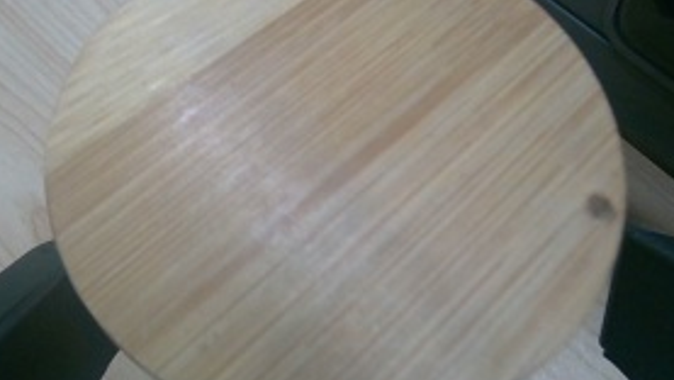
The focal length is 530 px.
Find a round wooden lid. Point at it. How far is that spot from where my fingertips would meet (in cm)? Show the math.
Where the fingertips would meet: at (354, 253), depth ≈ 11.2 cm
Round wooden lid: at (334, 176), depth ≈ 6.0 cm
Ahead = object depth - fingertip depth = 6.0 - 11.2 = -5.2 cm
Right of the fingertips ≈ -0.6 cm
Down from the fingertips ≈ -1.3 cm
Straight-line distance = √(ahead² + right² + down²) = √((-5.2)² + (-0.6)² + (-1.3)²) = 5.4 cm
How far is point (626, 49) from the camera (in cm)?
12.8
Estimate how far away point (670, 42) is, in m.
0.12
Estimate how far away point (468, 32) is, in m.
0.07
